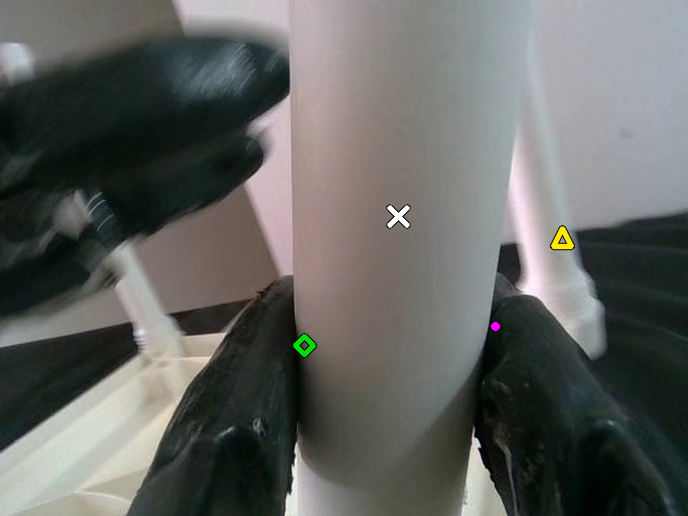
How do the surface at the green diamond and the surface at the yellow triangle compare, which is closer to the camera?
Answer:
the surface at the green diamond
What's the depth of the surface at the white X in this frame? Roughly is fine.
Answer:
6 centimetres
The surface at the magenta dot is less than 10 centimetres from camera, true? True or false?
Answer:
true
